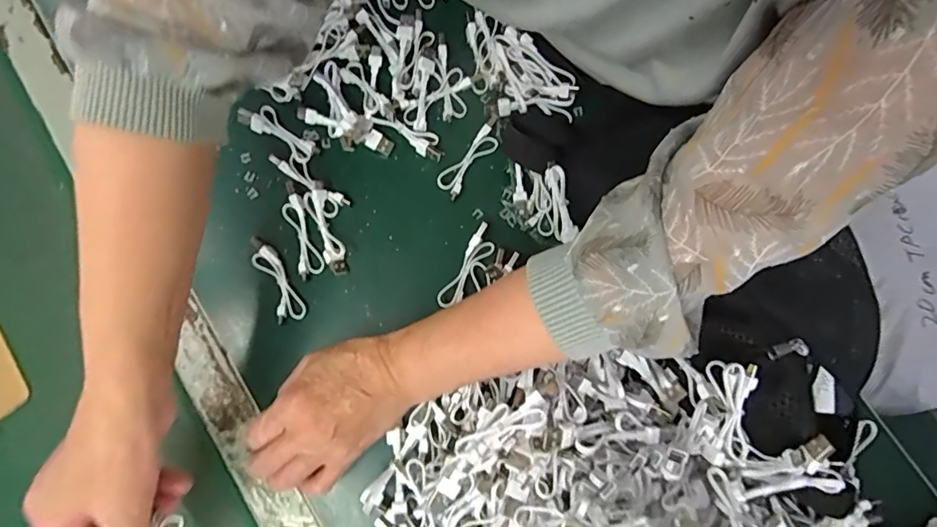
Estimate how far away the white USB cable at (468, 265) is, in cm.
41.0
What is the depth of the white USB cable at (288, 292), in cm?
41.1
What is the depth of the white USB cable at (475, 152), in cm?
42.9
